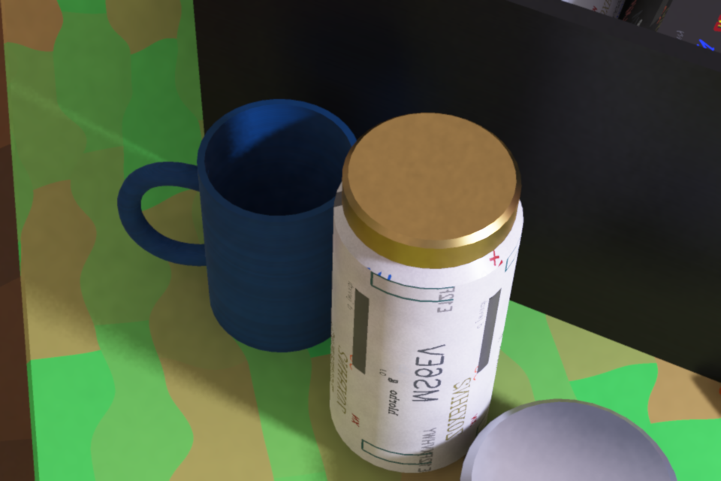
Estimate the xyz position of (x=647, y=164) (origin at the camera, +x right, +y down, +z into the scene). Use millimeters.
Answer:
(109, -29, 543)

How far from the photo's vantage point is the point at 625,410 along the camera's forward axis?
608mm

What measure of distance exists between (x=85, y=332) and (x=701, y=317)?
0.865ft

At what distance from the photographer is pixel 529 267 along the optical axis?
0.619 meters

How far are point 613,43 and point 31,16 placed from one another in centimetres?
35.9

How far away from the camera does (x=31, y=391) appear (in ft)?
1.989

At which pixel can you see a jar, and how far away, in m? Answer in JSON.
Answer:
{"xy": [420, 288], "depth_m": 0.482}

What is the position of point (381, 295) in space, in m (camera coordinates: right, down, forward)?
(0.007, 0.019, 0.492)

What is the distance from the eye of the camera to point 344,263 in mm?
499

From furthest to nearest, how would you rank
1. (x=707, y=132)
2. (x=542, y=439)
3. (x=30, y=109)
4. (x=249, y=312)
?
(x=30, y=109), (x=249, y=312), (x=542, y=439), (x=707, y=132)

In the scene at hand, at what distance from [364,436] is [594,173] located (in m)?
0.138

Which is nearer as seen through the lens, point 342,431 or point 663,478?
point 663,478

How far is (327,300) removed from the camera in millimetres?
604

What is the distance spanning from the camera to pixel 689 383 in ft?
2.026

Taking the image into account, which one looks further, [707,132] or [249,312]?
[249,312]

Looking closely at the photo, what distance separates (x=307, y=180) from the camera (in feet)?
2.049

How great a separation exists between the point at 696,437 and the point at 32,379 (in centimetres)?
28.2

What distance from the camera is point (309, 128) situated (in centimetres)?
59.8
